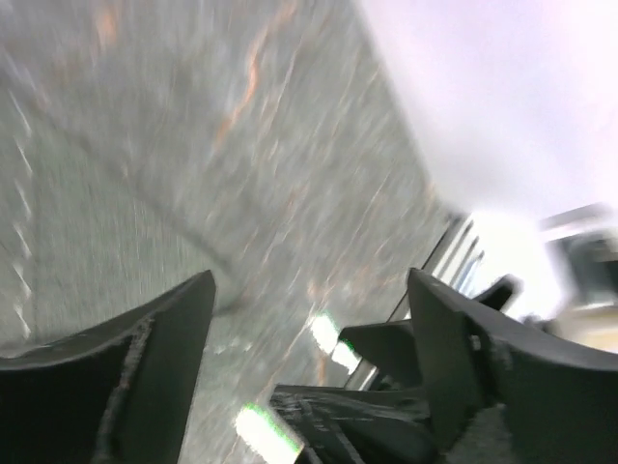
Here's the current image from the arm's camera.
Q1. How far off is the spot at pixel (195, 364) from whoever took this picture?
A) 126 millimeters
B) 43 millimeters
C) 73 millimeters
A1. A

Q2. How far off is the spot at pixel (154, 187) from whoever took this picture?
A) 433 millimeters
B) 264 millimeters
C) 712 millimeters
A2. B

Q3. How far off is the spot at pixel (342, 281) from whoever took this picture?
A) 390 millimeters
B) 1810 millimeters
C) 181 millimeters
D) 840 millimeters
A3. A

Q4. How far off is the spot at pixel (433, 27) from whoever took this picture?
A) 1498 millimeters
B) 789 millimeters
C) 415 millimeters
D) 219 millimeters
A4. C

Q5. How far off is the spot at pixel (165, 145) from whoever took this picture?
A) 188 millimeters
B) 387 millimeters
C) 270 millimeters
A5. C

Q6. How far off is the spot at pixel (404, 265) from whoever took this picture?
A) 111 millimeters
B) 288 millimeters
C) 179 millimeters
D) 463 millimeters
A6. D

